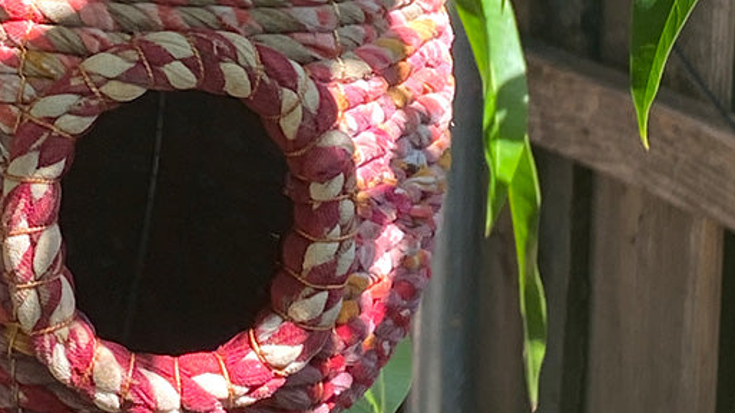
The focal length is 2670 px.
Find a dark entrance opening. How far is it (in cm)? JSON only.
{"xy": [175, 218], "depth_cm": 70.5}
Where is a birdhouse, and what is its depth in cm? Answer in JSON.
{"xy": [108, 50], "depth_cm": 55.8}
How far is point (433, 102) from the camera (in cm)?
61.1
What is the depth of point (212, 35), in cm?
55.9
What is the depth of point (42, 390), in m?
0.578
